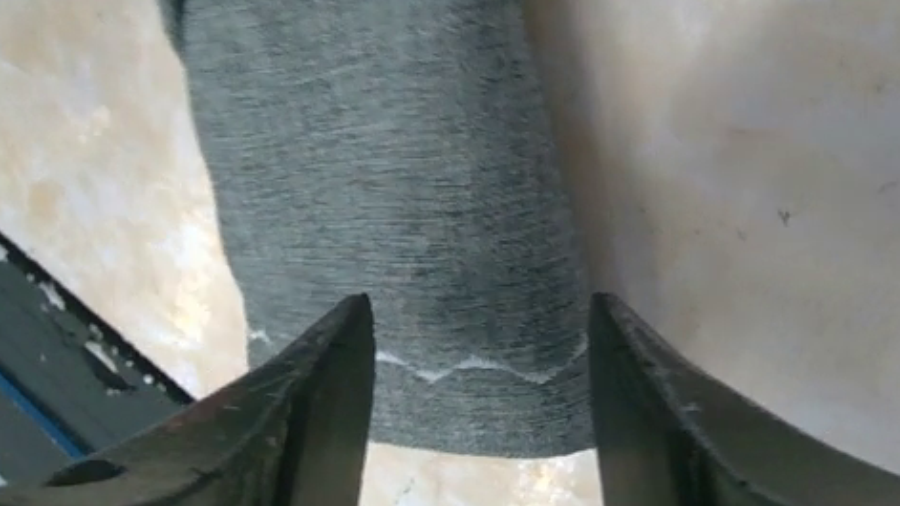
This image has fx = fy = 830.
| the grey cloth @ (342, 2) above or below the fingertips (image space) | Above. |
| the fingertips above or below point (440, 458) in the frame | Above. |
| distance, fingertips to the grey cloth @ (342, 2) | 2.5 inches. |
